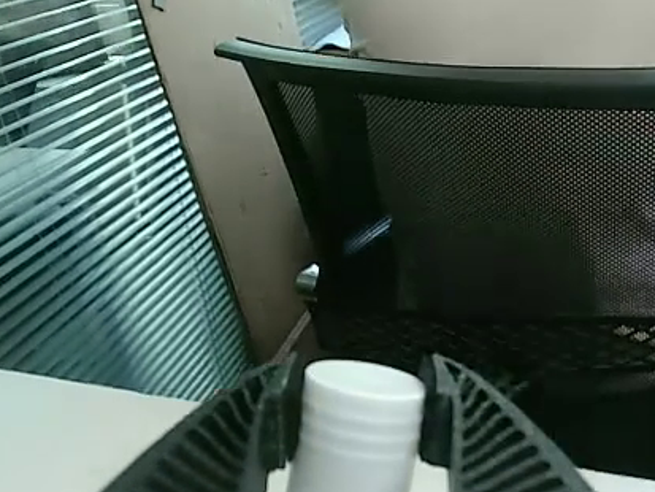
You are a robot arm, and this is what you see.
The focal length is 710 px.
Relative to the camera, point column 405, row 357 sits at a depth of 807 mm.
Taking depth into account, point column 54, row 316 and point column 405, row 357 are 507 mm apart.
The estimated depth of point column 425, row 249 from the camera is 752 mm.
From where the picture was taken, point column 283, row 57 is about 624 mm away.
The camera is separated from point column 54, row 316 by 1016 mm.
